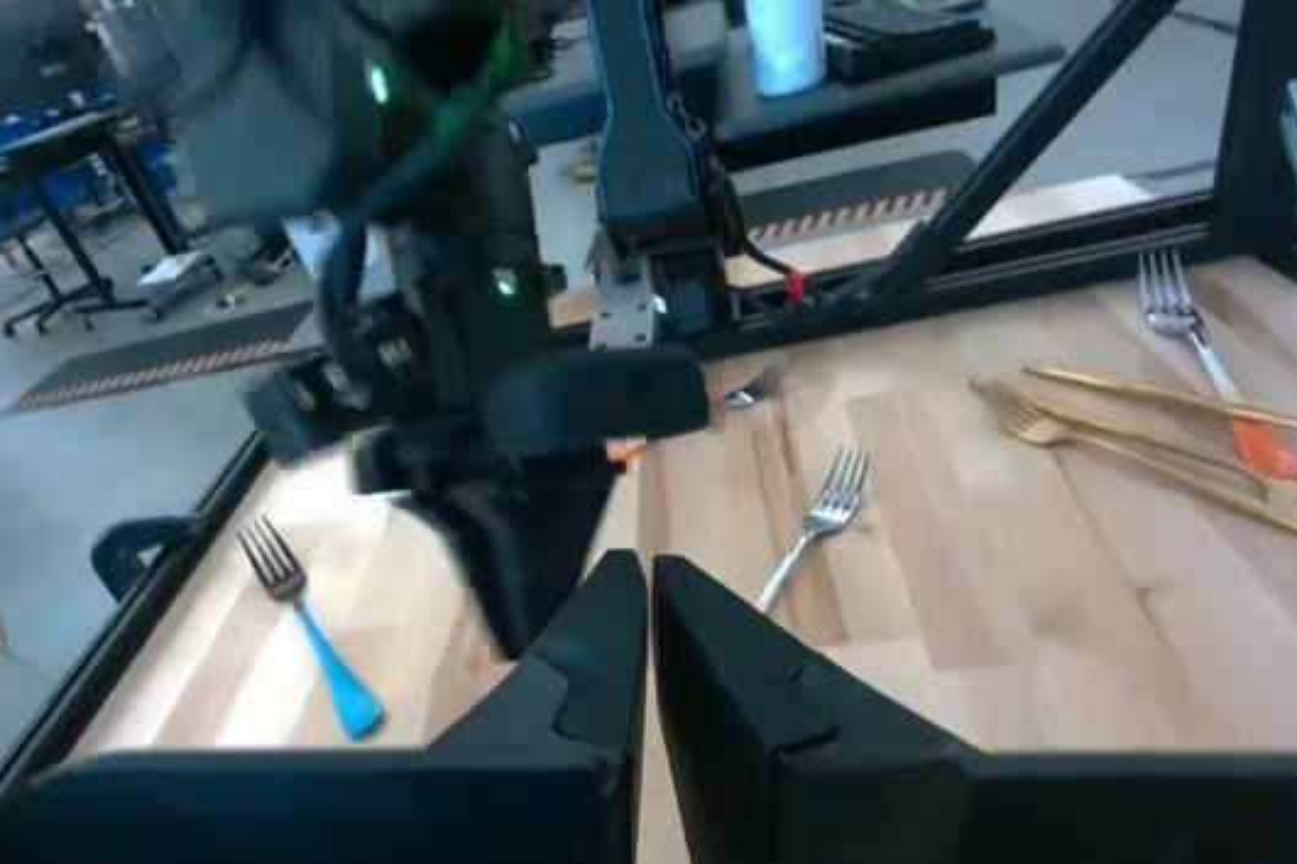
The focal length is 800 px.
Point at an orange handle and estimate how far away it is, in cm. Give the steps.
Location: (1266, 454)
Edge pixels: (1233, 420), (1290, 478)
Apparent size = sqrt((1290 - 1233)**2 + (478 - 420)**2) = 81 px
Real size ~ 4.1 cm
Distance = focal length * real size / apparent size = 800 * 4.1 / 81 = 40.5 cm
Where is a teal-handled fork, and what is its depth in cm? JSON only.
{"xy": [277, 566], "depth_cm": 51.3}
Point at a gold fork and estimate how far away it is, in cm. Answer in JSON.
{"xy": [1033, 427], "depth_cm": 43.4}
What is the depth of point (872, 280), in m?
0.555
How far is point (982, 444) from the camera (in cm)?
43.7
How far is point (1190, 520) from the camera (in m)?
0.357
